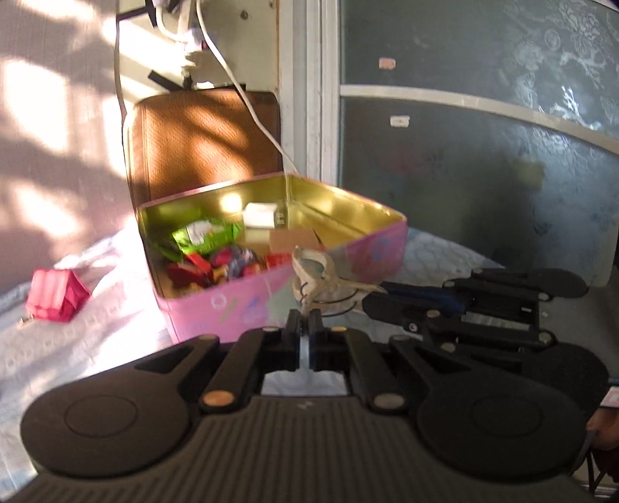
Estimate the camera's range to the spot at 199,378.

Somewhere near 73mm.

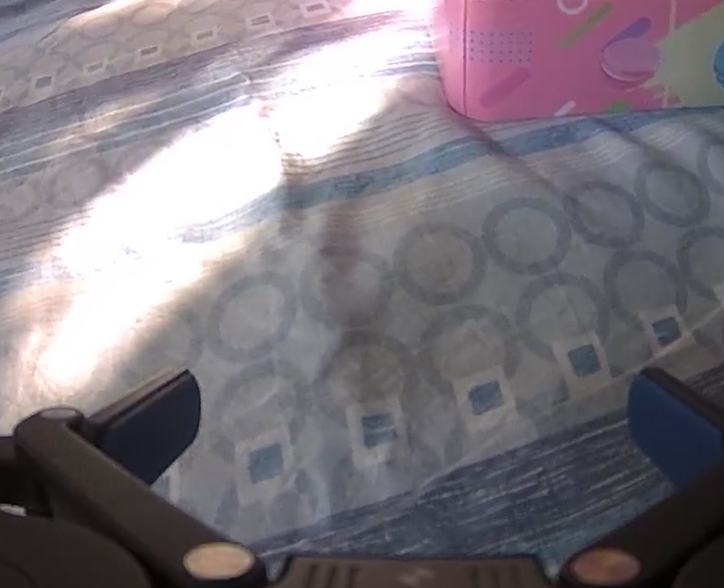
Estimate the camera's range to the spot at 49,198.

Somewhere near 252mm.

